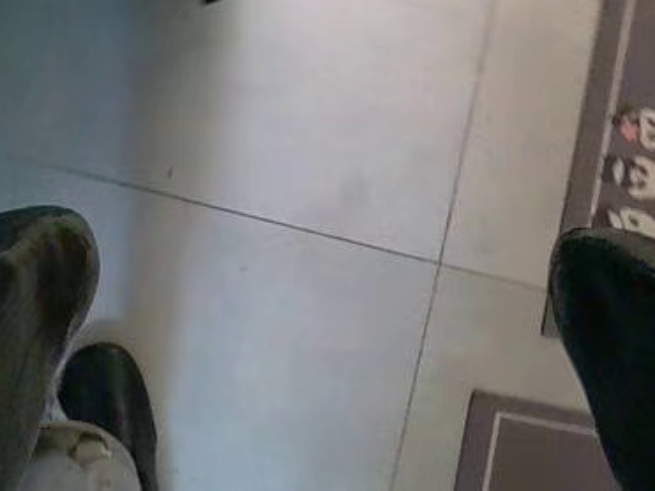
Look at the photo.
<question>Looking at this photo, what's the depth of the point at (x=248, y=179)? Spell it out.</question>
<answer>Twenty-five inches.</answer>
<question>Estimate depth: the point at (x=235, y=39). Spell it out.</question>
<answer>Twenty-five inches.</answer>
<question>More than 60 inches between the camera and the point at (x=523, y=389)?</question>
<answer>No.</answer>
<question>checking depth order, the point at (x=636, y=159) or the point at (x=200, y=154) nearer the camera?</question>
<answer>The point at (x=200, y=154).</answer>
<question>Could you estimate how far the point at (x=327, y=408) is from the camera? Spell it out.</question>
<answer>Twenty-six inches.</answer>
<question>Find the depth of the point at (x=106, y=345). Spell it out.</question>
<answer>Twenty-four inches.</answer>
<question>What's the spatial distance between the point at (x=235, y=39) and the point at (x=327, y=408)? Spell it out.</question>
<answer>Thirteen inches.</answer>
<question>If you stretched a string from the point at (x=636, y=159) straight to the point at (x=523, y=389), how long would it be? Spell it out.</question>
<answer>Ten inches.</answer>
